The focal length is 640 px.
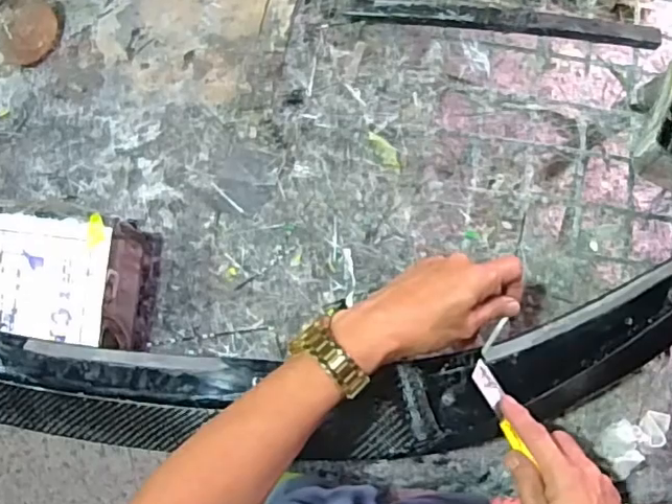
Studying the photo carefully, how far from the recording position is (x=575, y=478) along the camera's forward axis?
418 mm

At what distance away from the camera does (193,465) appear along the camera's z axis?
379 mm

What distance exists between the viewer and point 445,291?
0.45 m

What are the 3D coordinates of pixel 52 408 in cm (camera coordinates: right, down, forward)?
(-26.3, 13.6, 52.9)

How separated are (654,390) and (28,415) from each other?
2.016ft

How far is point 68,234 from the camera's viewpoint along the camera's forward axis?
538mm

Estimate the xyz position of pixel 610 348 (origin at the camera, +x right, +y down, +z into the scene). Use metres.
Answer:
(0.230, 0.083, 0.503)

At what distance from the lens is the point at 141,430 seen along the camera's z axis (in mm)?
536

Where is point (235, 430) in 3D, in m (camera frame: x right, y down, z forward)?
(-0.067, 0.112, 0.396)

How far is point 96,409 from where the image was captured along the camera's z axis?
20.55 inches

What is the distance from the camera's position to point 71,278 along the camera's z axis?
1.760ft

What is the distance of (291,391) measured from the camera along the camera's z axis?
409 millimetres

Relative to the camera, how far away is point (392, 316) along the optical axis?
0.44 metres
